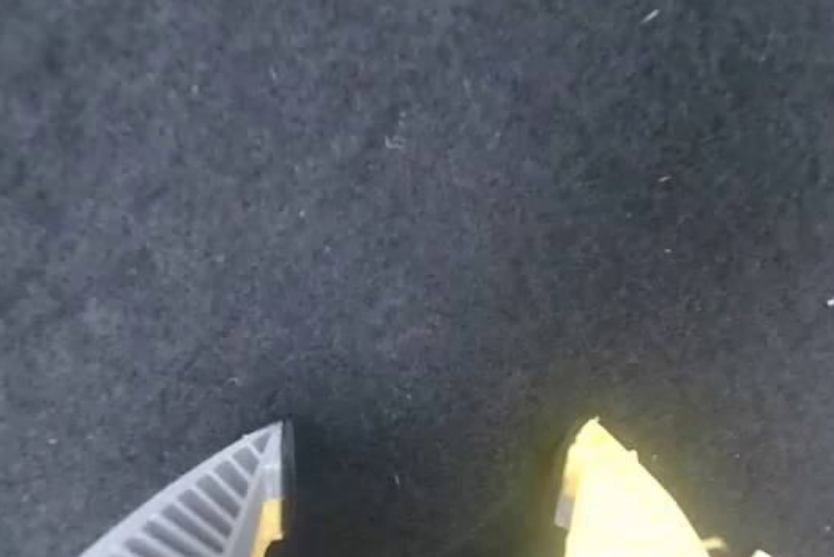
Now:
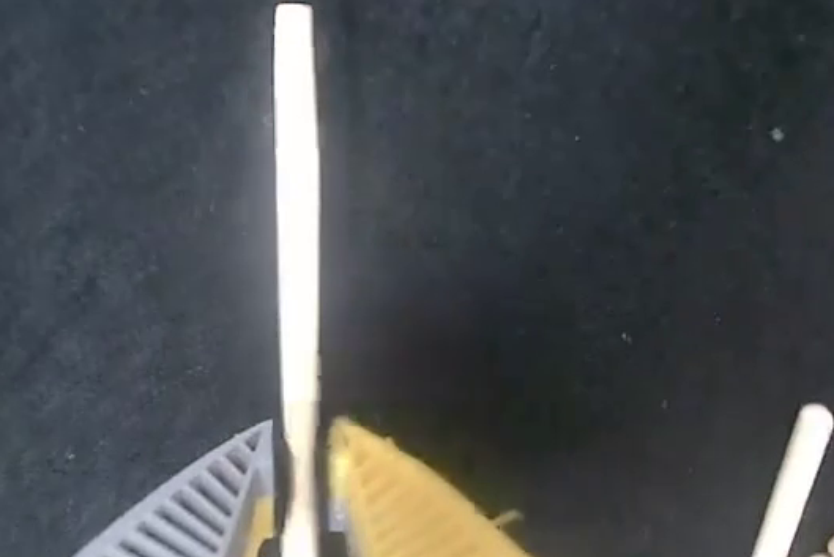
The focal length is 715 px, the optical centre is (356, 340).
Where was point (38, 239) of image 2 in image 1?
[110, 188]
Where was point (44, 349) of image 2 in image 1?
[71, 310]
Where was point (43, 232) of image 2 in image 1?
[117, 183]
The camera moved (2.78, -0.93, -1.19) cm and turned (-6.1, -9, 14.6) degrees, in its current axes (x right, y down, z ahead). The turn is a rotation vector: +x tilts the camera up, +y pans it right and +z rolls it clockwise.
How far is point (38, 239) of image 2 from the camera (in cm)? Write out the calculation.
Same point in image 1: (110, 188)
Lens distortion: small
Corrected for the turn = (110, 188) rotated by (6.1, 9, -14.6) degrees = (186, 168)
Parallax in x = 186 - 38 = 148 px
Pixels from centre = 186 - 356 = -170 px
Depth = (focal length * move right - pixels from centre * move ahead) / parallax = (715 * 2.78 - (-170) * (-1.19)) / 148 = (1987.7 - 202.3) / 148 = 1785.4 / 148 = 12.1 cm
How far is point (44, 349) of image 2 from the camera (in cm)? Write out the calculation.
Same point in image 1: (71, 310)
Lens distortion: small
Corrected for the turn = (71, 310) rotated by (6.1, 9, -14.6) degrees = (185, 293)
Parallax in x = 185 - 44 = 141 px
Pixels from centre = 185 - 356 = -171 px
Depth = (focal length * move right - pixels from centre * move ahead) / parallax = (715 * 2.78 - (-171) * (-1.19)) / 141 = (1987.7 - 203.49) / 141 = 1784.21 / 141 = 12.7 cm
